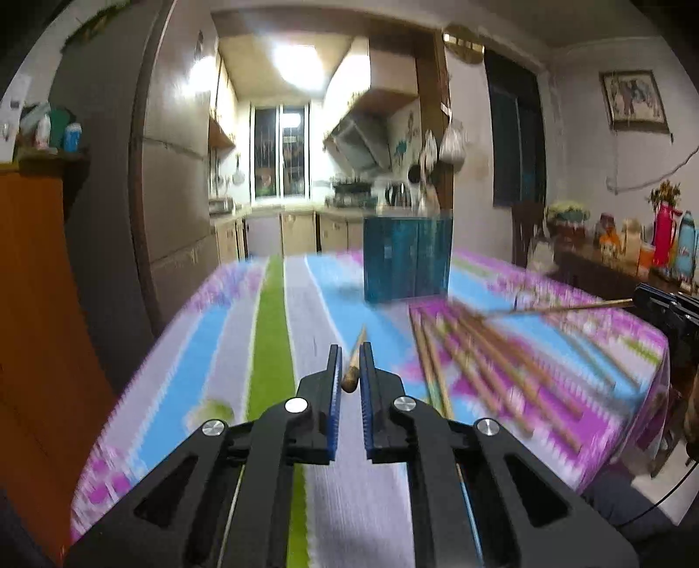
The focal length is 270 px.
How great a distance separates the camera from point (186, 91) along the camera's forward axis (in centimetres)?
61.7

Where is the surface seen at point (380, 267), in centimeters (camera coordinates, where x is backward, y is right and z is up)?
(-38.4, 4.3, 3.1)

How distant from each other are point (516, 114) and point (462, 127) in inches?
30.90

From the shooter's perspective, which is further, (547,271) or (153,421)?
(547,271)

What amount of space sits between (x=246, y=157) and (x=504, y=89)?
2934 millimetres

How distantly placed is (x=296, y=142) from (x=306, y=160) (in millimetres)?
297

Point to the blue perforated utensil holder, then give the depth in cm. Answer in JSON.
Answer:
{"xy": [407, 258], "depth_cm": 37.9}

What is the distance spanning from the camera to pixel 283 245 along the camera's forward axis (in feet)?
9.639

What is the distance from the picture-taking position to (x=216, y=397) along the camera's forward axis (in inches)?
8.72

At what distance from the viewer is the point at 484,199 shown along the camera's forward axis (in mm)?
1496

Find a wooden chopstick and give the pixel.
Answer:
(355,360)

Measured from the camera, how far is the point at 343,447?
176mm

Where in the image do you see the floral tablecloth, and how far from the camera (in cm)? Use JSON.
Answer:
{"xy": [271, 349], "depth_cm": 30.8}

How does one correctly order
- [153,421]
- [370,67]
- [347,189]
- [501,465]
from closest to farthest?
1. [501,465]
2. [153,421]
3. [370,67]
4. [347,189]

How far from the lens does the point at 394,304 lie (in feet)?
1.370

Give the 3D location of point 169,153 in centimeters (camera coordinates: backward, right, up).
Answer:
(-61.1, -56.0, 42.2)

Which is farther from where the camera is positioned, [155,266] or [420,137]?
[420,137]

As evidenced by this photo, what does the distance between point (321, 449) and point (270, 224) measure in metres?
3.005

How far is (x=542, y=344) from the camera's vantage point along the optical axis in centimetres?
28.3

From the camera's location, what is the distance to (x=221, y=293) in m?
0.498
